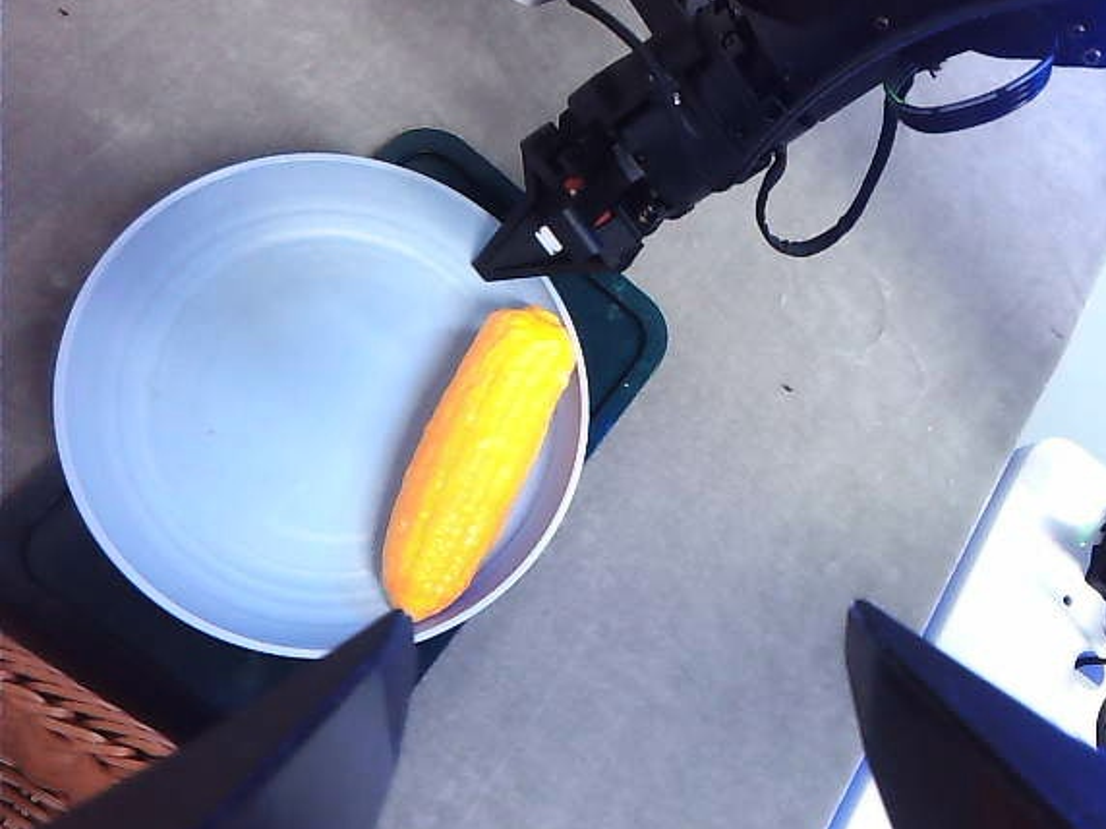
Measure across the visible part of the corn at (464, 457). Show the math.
Actual size: about 4.4 cm
Opposite edges: (422, 437), (520, 484)
Size in pixels = sqrt((520 - 422)^2 + (484 - 437)^2) = 109 px
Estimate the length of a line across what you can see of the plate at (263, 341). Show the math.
Actual size: about 20.0 cm
Opposite edges: (140, 587), (419, 177)
Size in pixels = sqrt((419 - 140)^2 + (587 - 177)^2) = 496 px
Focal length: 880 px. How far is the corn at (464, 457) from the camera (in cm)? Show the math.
Depth = focal length * actual size / size in pixels = 880 * 4.4 / 109 = 35.5 cm
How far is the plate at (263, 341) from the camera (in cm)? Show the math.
Depth = focal length * actual size / size in pixels = 880 * 20.0 / 496 = 35.5 cm
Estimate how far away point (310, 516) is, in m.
0.370
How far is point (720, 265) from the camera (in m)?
0.468
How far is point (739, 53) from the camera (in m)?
0.290
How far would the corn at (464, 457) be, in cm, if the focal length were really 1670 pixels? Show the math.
Depth = focal length * actual size / size in pixels = 1670 * 4.4 / 109 = 67.4 cm
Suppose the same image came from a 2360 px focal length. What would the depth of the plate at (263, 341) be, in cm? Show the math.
Depth = focal length * actual size / size in pixels = 2360 * 20.0 / 496 = 95.2 cm
